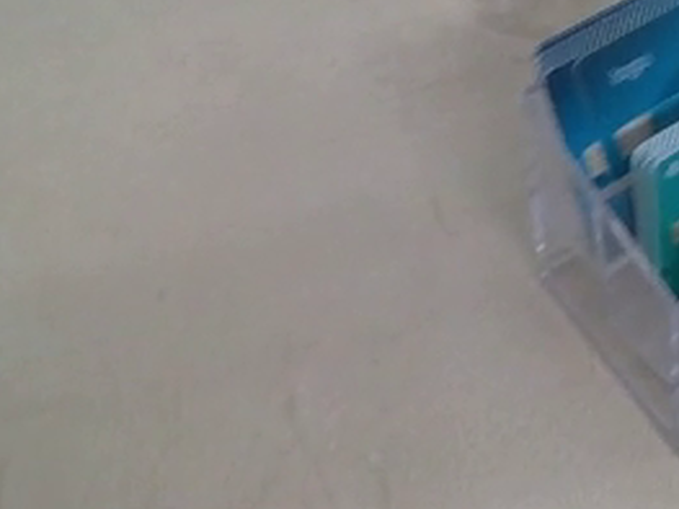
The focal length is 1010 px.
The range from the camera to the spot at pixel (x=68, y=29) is 35.9 cm.
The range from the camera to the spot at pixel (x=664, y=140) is 23.9 cm.
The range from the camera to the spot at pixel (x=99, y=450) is 28.7 cm.
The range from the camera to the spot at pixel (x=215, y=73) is 34.6 cm.
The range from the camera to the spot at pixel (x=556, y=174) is 25.8 cm.
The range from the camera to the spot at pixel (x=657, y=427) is 27.5 cm.
